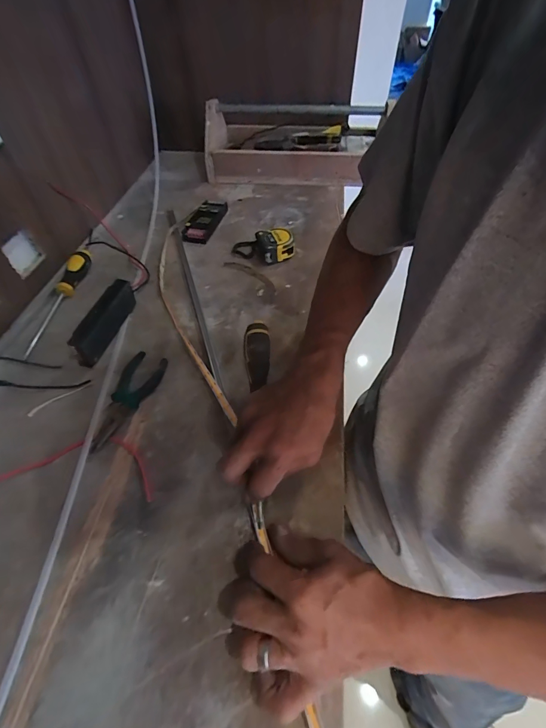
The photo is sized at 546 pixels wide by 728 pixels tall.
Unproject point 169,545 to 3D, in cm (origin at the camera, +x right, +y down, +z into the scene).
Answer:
(-10.6, 18.7, 35.1)

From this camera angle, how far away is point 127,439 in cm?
42.2

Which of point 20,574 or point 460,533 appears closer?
point 460,533

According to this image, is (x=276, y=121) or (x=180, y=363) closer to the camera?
(x=180, y=363)

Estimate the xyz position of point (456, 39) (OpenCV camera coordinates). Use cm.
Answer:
(10.9, -19.3, 20.2)

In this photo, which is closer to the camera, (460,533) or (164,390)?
(460,533)

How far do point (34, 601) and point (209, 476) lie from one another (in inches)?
7.65

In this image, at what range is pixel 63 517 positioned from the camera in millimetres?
370

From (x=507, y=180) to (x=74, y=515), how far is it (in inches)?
18.50

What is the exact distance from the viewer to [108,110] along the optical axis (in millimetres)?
771

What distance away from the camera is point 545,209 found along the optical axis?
17.8cm

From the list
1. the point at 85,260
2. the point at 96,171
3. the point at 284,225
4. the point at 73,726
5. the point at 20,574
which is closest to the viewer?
the point at 73,726

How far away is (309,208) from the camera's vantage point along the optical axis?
0.79m

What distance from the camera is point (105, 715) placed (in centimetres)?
27.3

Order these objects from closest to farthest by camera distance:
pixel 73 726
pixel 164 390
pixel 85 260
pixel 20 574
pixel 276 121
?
pixel 73 726, pixel 20 574, pixel 164 390, pixel 85 260, pixel 276 121

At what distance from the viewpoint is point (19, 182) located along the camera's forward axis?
1.845 ft

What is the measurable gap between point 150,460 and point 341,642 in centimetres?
26.6

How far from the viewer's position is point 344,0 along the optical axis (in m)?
0.70

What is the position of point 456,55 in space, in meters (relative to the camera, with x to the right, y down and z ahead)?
(0.111, -0.186, 0.205)

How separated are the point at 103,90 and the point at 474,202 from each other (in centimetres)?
81.7

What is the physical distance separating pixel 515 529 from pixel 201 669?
289mm

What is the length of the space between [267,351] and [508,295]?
0.24m

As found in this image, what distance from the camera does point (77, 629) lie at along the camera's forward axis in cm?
30.9
